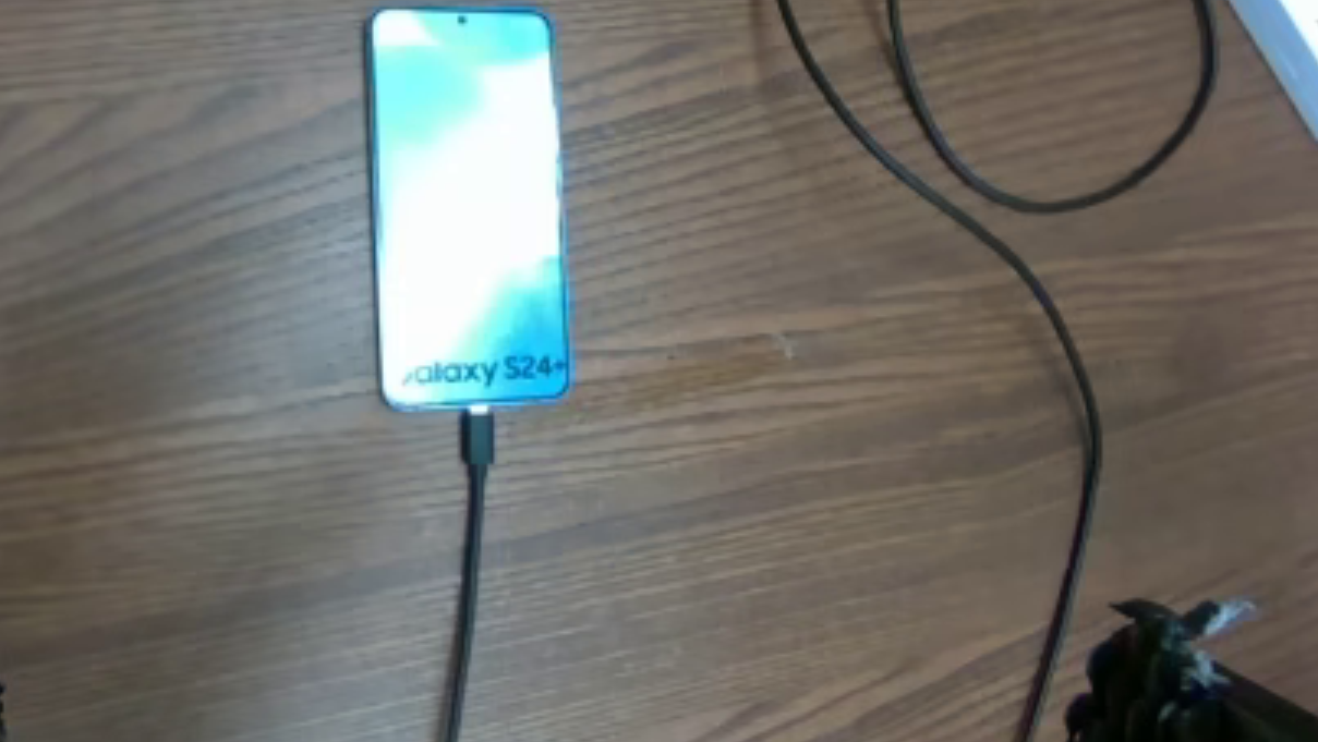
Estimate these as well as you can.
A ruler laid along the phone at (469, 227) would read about 16cm.
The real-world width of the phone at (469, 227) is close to 7cm.
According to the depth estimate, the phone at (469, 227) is 42cm from the camera.
